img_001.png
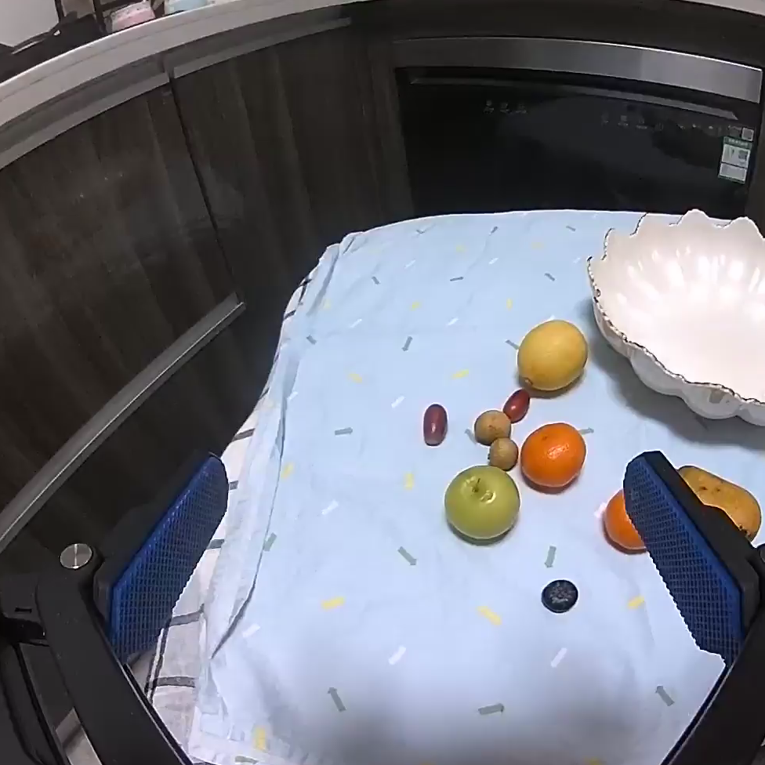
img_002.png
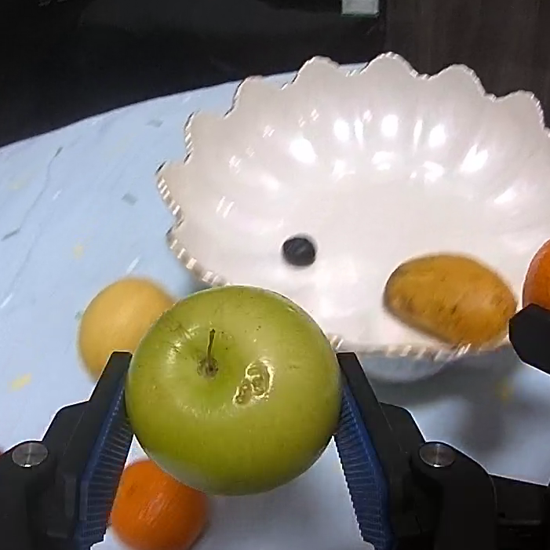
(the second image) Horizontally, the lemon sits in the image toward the left.
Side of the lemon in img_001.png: right.
